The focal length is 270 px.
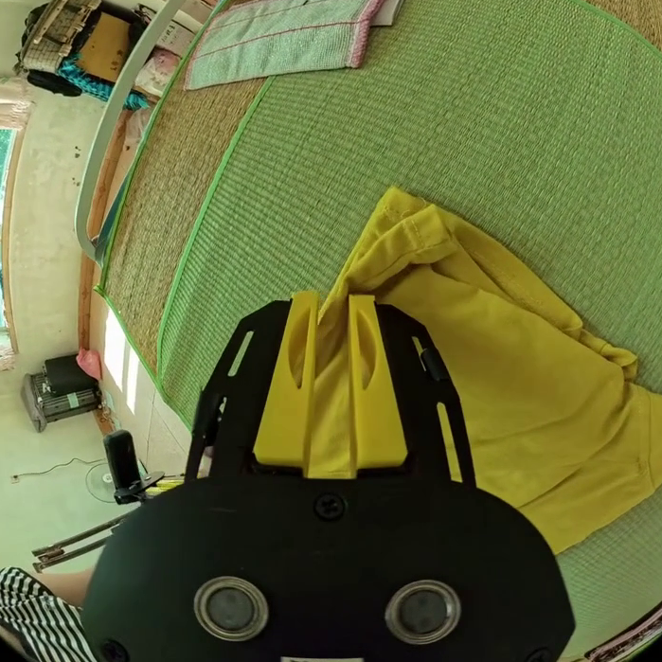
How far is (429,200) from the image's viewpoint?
22.4 centimetres

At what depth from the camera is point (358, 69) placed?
222 millimetres

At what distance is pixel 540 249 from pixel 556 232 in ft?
0.075

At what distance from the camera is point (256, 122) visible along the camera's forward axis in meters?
0.302

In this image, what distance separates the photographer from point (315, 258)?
0.956 feet

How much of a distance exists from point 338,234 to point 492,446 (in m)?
0.261

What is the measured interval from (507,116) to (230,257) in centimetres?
37.6

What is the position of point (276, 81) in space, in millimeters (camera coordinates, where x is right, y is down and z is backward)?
(-82, -353, -276)

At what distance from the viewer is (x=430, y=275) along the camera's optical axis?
0.216m

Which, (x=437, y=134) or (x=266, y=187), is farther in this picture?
(x=266, y=187)

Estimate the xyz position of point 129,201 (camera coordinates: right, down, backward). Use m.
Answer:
(-0.495, -0.300, -0.495)

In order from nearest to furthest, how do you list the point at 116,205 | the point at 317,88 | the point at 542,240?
1. the point at 542,240
2. the point at 317,88
3. the point at 116,205

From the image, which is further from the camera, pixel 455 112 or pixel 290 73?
pixel 290 73

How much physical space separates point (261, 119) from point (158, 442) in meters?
2.774

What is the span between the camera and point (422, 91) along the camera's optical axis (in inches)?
7.81

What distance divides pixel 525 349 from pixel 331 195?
244 mm

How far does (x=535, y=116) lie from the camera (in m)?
0.153

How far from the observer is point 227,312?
37.0 centimetres

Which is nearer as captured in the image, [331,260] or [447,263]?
[447,263]

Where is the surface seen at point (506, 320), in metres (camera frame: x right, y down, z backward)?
(0.143, -0.006, -0.193)

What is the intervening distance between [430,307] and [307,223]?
168mm

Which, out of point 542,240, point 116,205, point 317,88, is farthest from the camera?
point 116,205

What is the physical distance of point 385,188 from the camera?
0.242m
